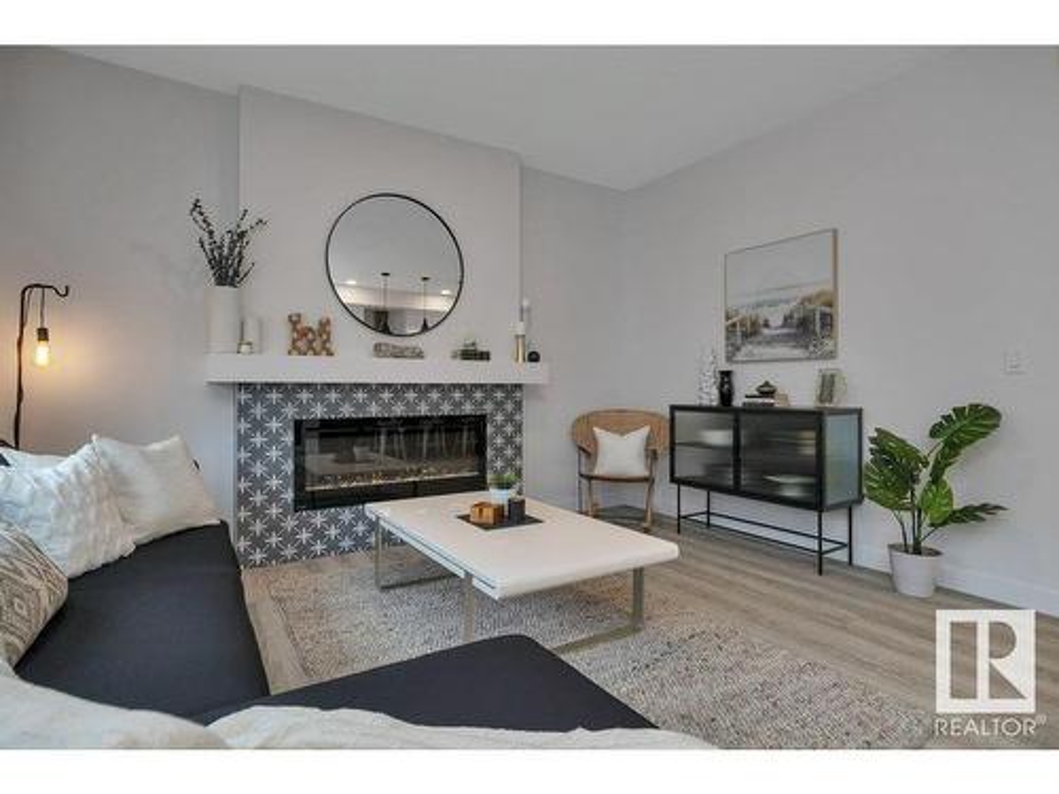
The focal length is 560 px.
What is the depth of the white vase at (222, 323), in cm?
304.7
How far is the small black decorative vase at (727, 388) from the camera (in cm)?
376.2
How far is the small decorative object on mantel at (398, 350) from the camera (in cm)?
360.6
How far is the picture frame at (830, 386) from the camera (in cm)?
323.8
